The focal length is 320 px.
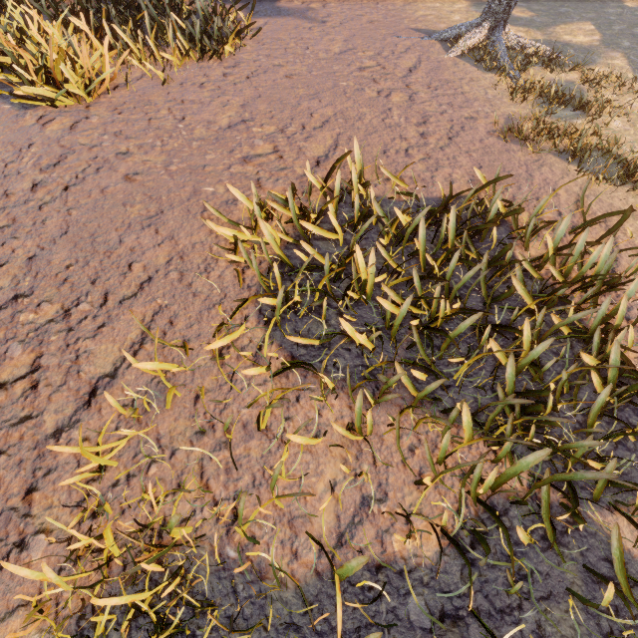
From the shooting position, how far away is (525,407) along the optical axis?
3240 mm

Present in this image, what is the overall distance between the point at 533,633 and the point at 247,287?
170 inches

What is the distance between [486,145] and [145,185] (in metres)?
6.56

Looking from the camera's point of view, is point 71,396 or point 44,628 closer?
point 44,628

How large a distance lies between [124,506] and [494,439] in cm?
339

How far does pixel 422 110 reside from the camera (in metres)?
7.23

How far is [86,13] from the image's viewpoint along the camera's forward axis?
804 centimetres

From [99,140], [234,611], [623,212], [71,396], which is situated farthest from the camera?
[99,140]

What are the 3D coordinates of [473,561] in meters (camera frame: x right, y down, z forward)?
(1.35, 2.12, 2.79)

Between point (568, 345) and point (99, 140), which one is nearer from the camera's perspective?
point (568, 345)

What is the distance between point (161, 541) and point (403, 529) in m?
2.12

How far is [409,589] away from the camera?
8.71 ft

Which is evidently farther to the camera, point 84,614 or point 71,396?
point 71,396

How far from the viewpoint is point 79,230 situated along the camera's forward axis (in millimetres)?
4762

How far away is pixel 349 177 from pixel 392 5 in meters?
10.5

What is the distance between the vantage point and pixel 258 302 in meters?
4.12

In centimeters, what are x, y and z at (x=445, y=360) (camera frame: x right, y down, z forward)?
(152, 50, 384)

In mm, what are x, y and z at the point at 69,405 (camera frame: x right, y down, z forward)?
(-2670, 922, 3410)

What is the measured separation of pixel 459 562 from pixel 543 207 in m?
5.36

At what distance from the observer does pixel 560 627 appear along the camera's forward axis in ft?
8.48

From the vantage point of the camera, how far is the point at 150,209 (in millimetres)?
4957

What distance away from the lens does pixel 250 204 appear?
4461 millimetres

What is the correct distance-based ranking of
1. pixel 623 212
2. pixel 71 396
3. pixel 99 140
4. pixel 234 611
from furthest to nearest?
pixel 99 140
pixel 623 212
pixel 71 396
pixel 234 611
